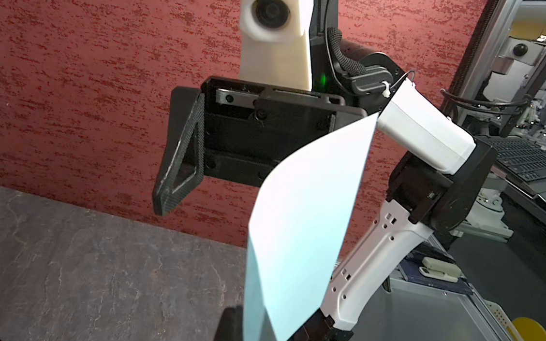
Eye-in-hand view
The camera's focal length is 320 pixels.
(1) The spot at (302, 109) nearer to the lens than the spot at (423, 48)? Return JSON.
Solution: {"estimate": true}
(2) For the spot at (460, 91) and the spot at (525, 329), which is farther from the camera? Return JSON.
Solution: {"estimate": "spot at (525, 329)"}
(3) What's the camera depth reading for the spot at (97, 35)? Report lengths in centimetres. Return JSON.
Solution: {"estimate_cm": 63.9}
